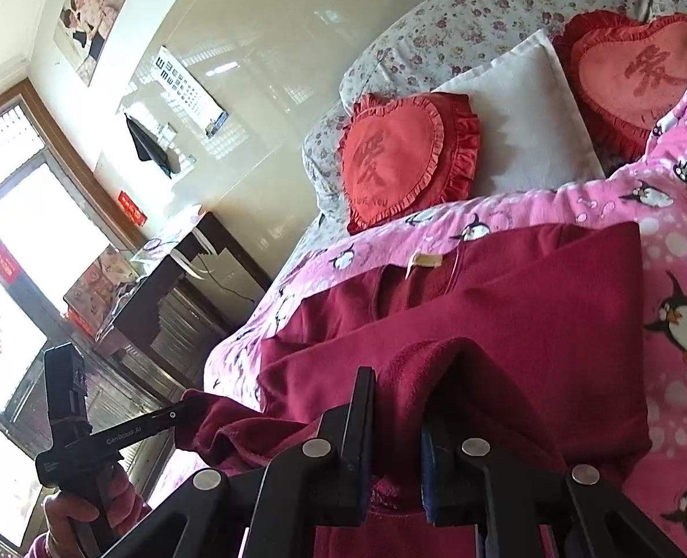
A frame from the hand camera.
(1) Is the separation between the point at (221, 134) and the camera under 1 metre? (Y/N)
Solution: N
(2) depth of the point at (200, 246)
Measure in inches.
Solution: approximately 69.2 inches
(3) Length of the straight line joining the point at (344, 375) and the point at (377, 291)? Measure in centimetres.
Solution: approximately 9.6 centimetres
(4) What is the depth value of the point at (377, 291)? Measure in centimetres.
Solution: approximately 37.1 centimetres
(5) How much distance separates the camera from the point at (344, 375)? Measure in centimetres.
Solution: approximately 32.4 centimetres
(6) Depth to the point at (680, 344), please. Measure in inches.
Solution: approximately 5.4 inches
